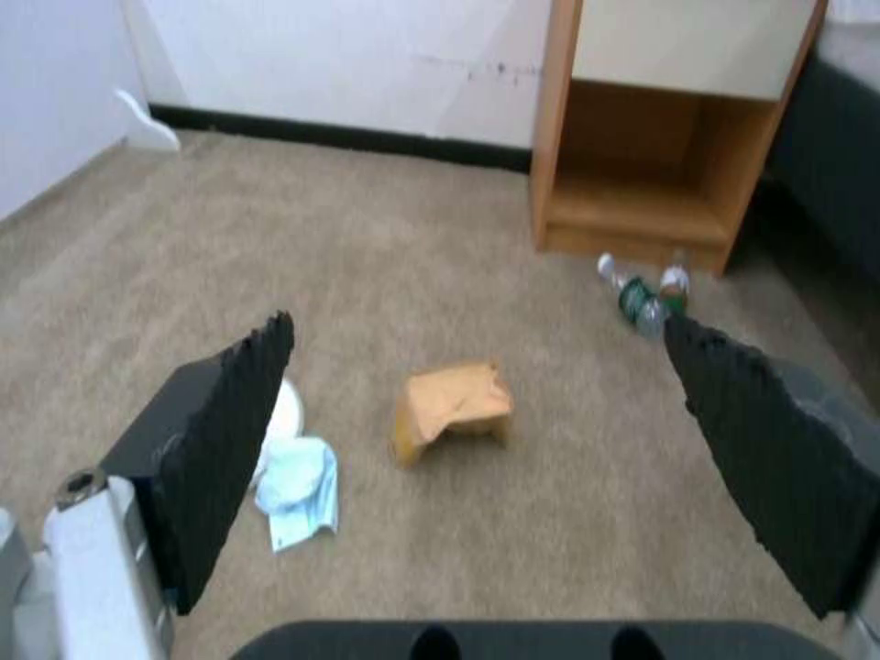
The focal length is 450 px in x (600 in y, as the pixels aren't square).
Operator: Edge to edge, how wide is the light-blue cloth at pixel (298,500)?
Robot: 100 mm.
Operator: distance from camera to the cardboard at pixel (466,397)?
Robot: 594 mm.
